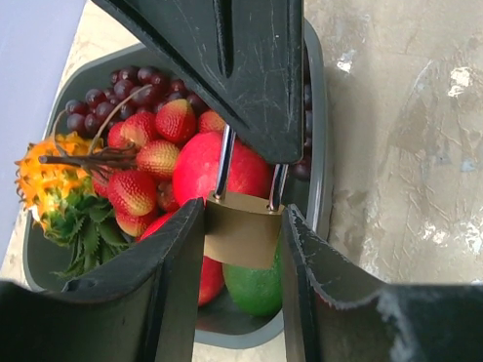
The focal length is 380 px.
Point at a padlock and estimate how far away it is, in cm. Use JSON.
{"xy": [243, 223], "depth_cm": 14.2}
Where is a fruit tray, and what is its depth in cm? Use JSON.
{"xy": [223, 326], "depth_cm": 26.6}
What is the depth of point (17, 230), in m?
0.549
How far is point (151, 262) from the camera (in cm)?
8.3
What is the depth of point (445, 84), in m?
0.274
